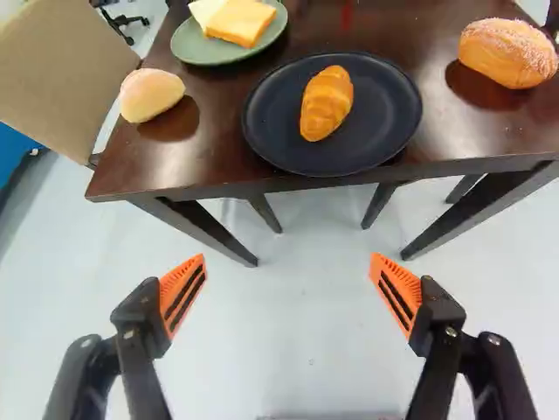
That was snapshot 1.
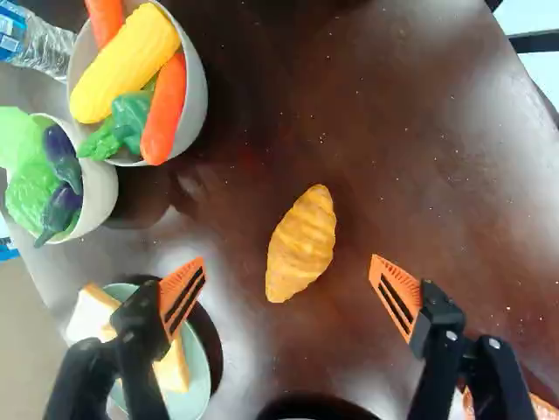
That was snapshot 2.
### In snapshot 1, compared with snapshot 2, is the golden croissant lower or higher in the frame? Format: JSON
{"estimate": "higher"}

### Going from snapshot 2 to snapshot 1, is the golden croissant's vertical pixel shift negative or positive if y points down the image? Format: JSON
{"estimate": "negative"}

